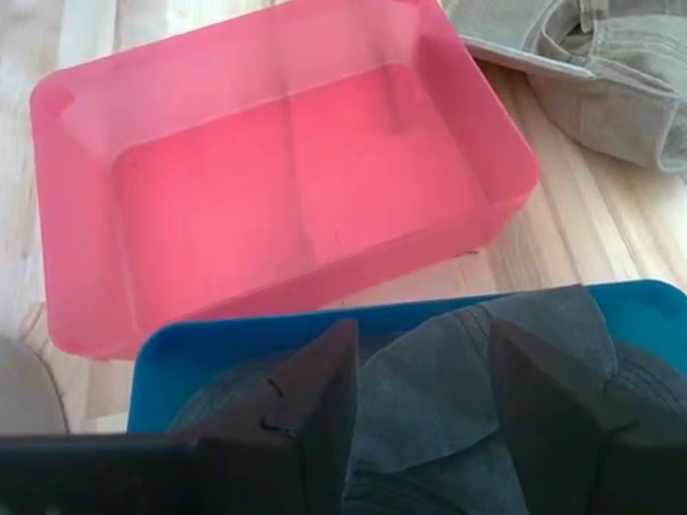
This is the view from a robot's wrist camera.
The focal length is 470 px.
Point (140, 67) sits 30.7 centimeters from the camera.
Seen from the camera, point (680, 332) lies at a depth of 19.8 centimeters.
The camera sees point (676, 335) at a depth of 19.9 centimeters.
